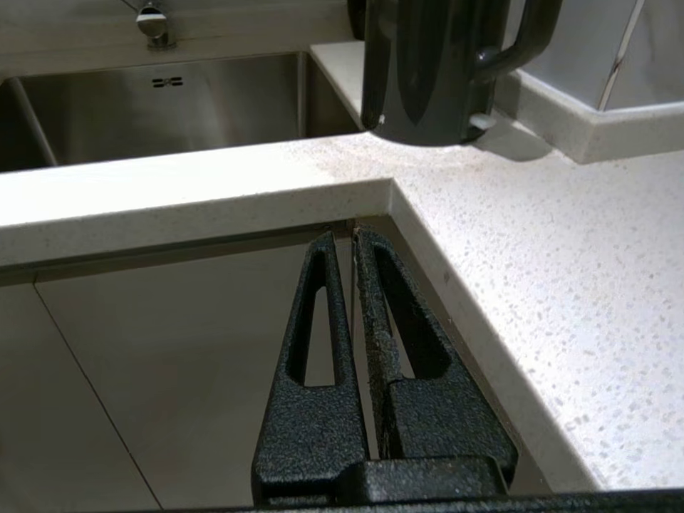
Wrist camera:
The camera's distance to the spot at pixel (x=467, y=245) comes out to 331 mm.
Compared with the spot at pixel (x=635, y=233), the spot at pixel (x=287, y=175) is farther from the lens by 73 mm.
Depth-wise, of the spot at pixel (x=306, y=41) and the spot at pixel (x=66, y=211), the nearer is the spot at pixel (x=66, y=211).
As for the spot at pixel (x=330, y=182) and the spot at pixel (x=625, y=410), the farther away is the spot at pixel (x=330, y=182).
